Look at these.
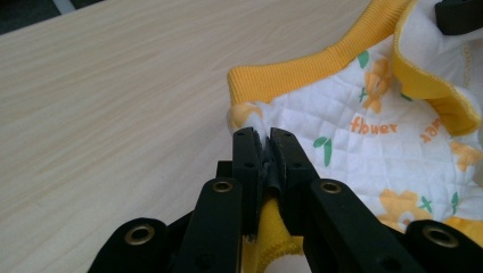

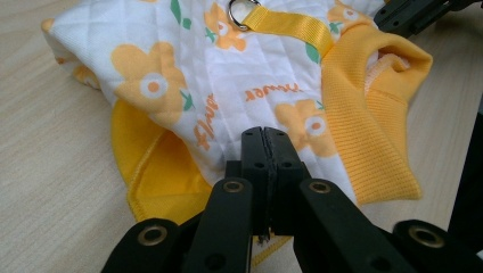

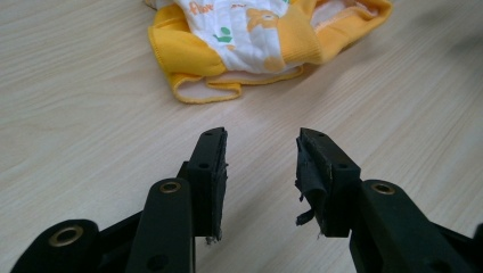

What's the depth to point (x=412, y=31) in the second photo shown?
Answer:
16 cm
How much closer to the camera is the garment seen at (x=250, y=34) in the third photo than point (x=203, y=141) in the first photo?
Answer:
6 cm
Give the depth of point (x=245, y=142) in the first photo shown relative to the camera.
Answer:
9 cm
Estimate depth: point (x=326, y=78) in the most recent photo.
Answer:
20 cm
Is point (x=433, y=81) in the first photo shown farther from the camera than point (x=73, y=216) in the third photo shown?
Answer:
no
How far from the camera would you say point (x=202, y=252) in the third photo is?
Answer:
12 cm
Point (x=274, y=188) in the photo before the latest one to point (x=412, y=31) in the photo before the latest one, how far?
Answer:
15 cm
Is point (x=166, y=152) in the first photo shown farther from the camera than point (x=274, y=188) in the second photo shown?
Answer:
yes
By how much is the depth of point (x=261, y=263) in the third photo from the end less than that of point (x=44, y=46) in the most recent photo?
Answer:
11 cm
